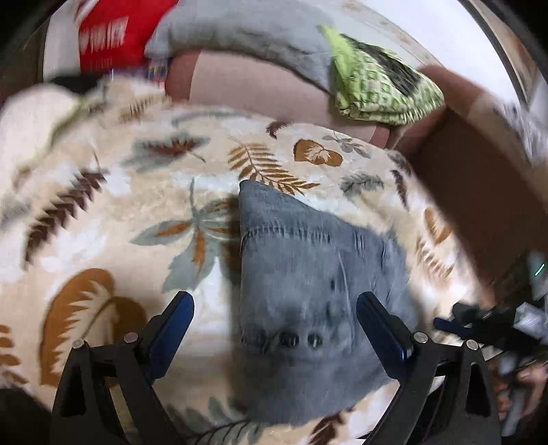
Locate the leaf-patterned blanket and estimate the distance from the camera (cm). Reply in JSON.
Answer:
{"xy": [103, 212], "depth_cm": 19.3}

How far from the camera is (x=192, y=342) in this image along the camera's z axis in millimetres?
151

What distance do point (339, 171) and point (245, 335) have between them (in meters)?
0.387

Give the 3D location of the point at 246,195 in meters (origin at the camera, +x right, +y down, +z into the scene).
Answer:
(-0.029, -0.042, 0.221)

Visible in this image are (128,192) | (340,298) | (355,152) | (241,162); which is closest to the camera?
(340,298)

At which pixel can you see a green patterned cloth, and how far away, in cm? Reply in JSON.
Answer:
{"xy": [376, 89], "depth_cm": 45.3}

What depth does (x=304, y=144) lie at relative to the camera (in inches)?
18.04

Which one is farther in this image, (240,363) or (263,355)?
(240,363)

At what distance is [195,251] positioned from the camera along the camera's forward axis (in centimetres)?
20.7

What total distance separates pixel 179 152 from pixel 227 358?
1.009 feet

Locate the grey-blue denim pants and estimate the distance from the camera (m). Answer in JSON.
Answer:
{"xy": [308, 290], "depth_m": 0.167}

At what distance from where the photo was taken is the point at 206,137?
357 mm

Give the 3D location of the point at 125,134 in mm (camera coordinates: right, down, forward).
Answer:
(-286, -193, 296)

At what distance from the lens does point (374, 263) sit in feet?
0.734

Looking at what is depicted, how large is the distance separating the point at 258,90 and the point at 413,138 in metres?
0.621

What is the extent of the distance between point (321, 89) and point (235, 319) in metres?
0.646

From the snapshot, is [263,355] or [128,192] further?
[128,192]

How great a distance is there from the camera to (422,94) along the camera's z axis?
0.475m

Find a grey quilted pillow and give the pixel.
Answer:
(239,38)

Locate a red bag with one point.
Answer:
[107,38]

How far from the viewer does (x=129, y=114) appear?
0.331 m

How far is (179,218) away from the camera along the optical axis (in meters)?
0.226
